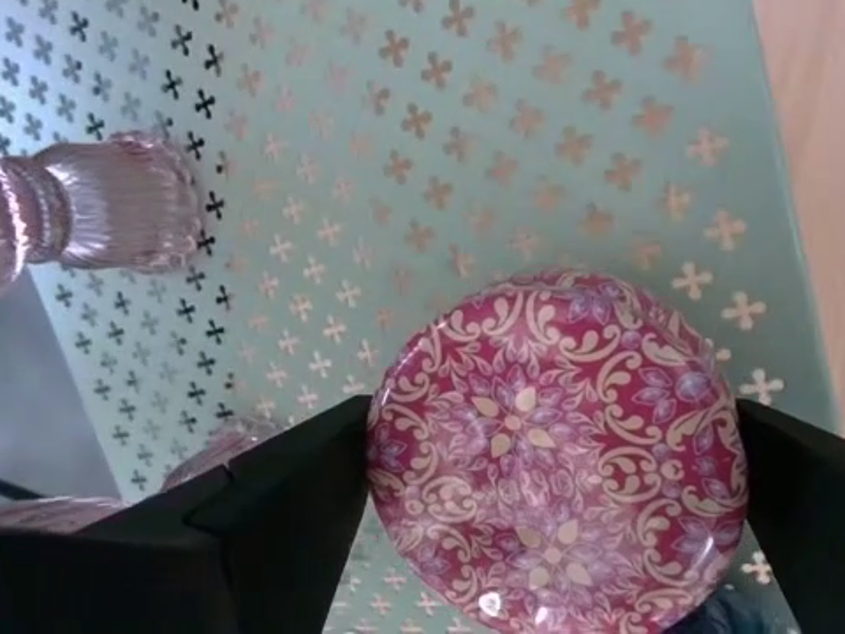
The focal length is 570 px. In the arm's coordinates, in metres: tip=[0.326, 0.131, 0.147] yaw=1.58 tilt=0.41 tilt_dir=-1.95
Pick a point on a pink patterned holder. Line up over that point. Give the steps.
Pink patterned holder: pixel (557, 446)
Spot straight below the gripper: (549, 422)
Error right in the image ≈ 0.007 m
Error up in the image ≈ 0.004 m
Image right, in the arm's axes = (cos(yaw), sin(yaw)) = (cos(1.58), sin(1.58)) = (-0.009, 1.000)
Image up, in the arm's axes = (-sin(yaw), cos(yaw)) = (-1.000, -0.009)
Move = error right × image right + error up × image up = 0.007 × (-0.009, 1.000) + 0.004 × (-1.000, -0.009) = (-0.004, 0.007) m
Target = tip + move = (0.326, 0.131) + (-0.004, 0.007) = (0.322, 0.138) m
Length of the move = √((-0.004)² + 0.007²) = 0.008 m
Lined up to begin with (within 0.02 m)? 0.008 < 0.02, so yes
